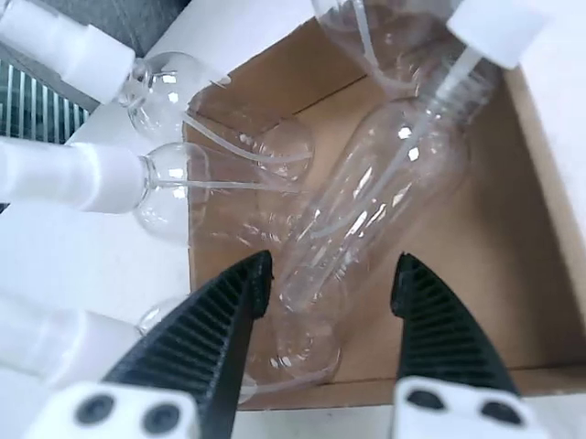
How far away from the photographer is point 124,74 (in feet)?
0.521

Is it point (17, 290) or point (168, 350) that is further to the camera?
point (17, 290)

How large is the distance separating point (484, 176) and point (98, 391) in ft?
0.517

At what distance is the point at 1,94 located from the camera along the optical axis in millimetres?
1057

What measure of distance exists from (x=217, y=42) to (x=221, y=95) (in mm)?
121

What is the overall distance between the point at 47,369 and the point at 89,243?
298 mm

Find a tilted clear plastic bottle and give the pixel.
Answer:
(385, 183)

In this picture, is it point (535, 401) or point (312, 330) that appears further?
point (312, 330)

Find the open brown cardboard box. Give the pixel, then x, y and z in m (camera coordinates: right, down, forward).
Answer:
(476, 275), at (0.072, 0.023, 0.172)

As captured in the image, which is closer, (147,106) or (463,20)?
(463,20)

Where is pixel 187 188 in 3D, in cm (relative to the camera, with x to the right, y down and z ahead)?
(-4.5, -1.2, 16.3)

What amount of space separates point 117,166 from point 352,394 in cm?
12.4

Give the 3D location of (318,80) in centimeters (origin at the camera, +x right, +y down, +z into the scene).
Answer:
(0.9, -7.6, 22.6)

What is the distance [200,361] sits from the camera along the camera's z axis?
0.299ft

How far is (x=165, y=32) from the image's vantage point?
366 mm

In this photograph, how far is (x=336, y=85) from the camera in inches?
9.08

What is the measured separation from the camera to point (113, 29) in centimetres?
34.5

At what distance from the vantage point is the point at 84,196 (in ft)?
0.425

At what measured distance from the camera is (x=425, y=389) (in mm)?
78
